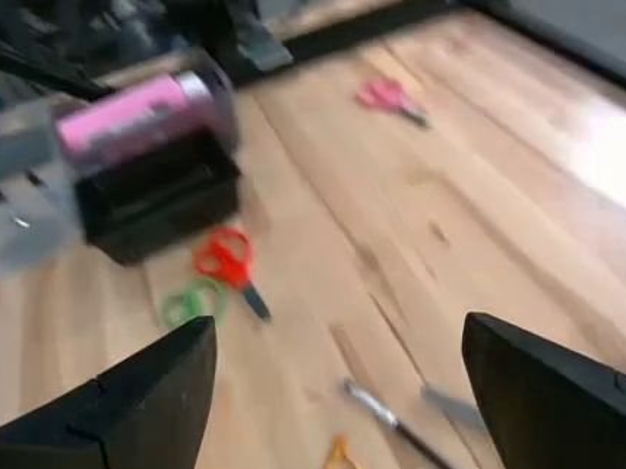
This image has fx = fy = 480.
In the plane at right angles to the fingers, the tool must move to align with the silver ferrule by 4.3 cm to the right and 15.8 cm down.
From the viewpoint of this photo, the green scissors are 42.3 cm away.
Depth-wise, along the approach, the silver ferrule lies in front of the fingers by 17.0 cm.
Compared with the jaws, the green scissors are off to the left.
